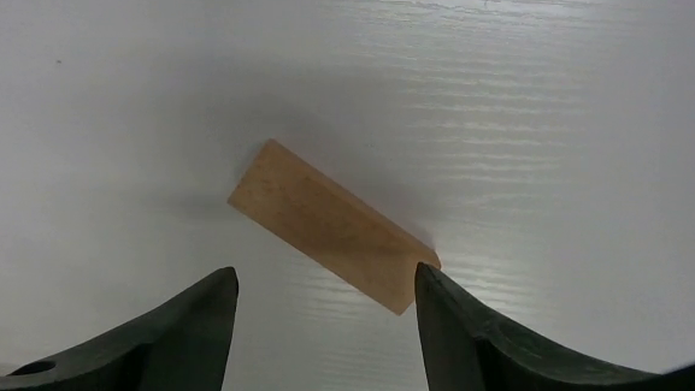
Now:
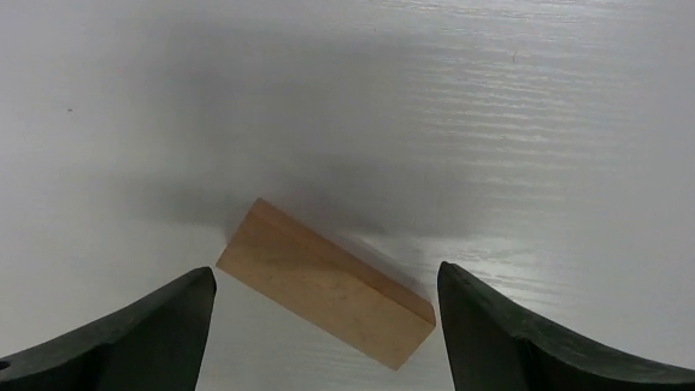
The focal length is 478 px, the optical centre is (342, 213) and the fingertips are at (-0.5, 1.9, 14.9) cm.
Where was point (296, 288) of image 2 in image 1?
[306, 226]
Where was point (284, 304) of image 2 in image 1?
[291, 247]
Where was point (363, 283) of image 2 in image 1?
[371, 224]
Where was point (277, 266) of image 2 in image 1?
[288, 203]
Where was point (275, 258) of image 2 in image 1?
[287, 194]
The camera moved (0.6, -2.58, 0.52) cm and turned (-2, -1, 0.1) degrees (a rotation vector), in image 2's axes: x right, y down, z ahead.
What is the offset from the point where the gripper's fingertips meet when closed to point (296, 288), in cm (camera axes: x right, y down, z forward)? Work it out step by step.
In image 1: (306, 226)
Lens distortion: small
Corrected for the turn = (306, 226) rotated by (2, 1, -0.1) degrees = (314, 209)
Parallax in y = 209 - 288 = -79 px
Pixels from centre = 209 - 213 = -4 px
Depth = (focal length × move down - pixels from centre × move ahead) / parallax = (478 × (-2.58) - (-4) × 0.52) / (-79) = (-1233.24 - (-2.08)) / (-79) = -1231.16 / (-79) = 15.6 cm
Right of the camera = (x - centre x) × depth / focal length = (296 - 342) × 15.6 / 478 = -1.5 cm
Down from the camera = (y - centre y) × depth / focal length = (288 - 213) × 15.6 / 478 = 2.4 cm
Offset = (right, down, depth) - fingertips = (-1.5, 2.4, 15.6) - (-0.5, 1.9, 14.9) = (-1.0, 0.5, 0.7) cm
Between the fingers? yes
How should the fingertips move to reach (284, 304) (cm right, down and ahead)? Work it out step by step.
In image 1: (291, 247)
Lens distortion: small
Corrected for the turn = (291, 247) rotated by (2, 1, -0.1) degrees = (300, 230)
Parallax in y = 230 - 304 = -74 px
Pixels from centre = 230 - 213 = 17 px
Depth = (focal length × move down - pixels from centre × move ahead) / parallax = (478 × (-2.58) - 17 × 0.52) / (-74) = (-1233.24 - 8.84) / (-74) = -1242.08 / (-74) = 16.8 cm
Right of the camera = (x - centre x) × depth / focal length = (284 - 342) × 16.8 / 478 = -2.0 cm
Down from the camera = (y - centre y) × depth / focal length = (304 - 213) × 16.8 / 478 = 3.2 cm
Offset = (right, down, depth) - fingertips = (-2.0, 3.2, 16.8) - (-0.5, 1.9, 14.9) = (-1.5, 1.3, 1.9) cm
Between the fingers? no
